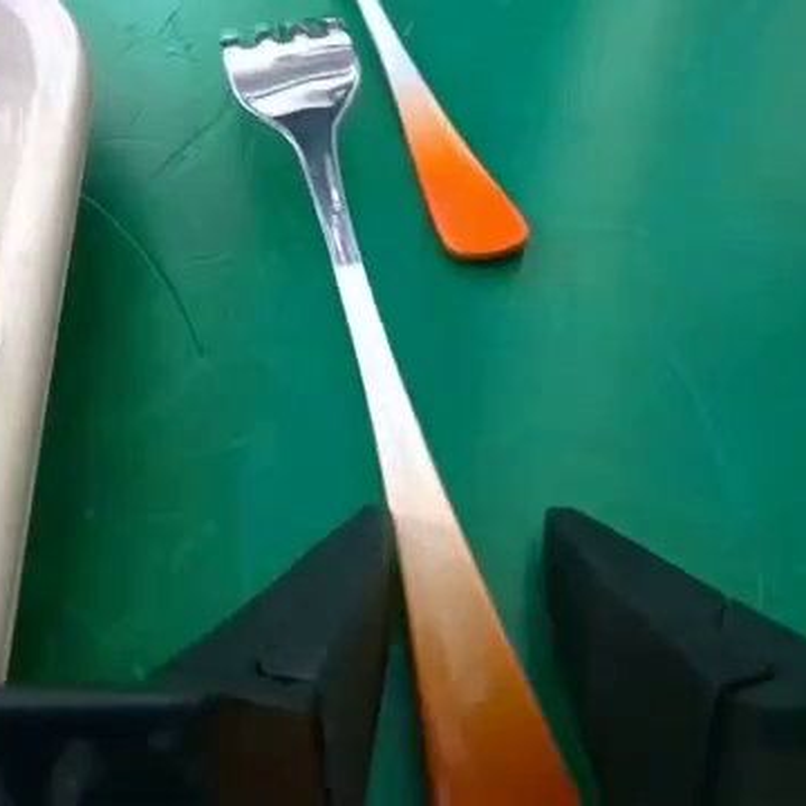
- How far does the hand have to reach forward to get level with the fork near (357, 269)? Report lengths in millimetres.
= 47
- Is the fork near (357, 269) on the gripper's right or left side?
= left
